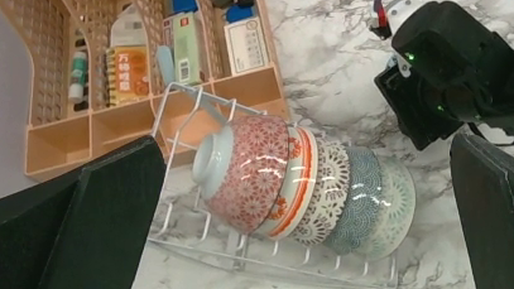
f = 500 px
Looking at this frame, how far are the fingertips from the blue-grey bowl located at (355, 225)? Roughly is fine. -> 35cm
